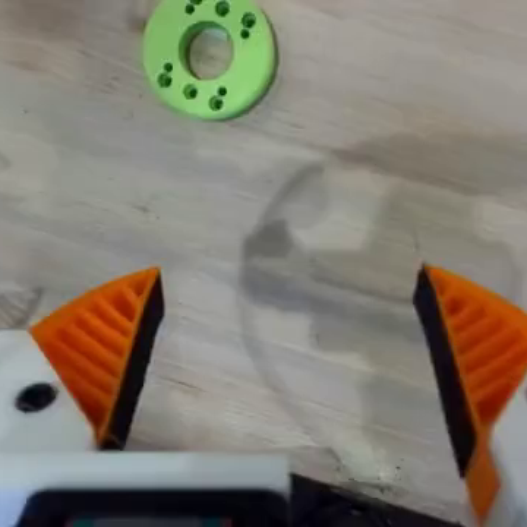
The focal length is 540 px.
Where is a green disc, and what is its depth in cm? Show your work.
Location: (215, 100)
Edges: (144, 60), (275, 60)
Apparent size = 275 - 144 = 131 px
Actual size ≈ 8.9 cm
Distance from the camera = focal length · actual size / apparent size = 540 · 8.9 / 131 = 36.7 cm
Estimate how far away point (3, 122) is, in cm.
39.9
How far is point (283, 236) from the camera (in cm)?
39.3
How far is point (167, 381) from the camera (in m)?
0.420
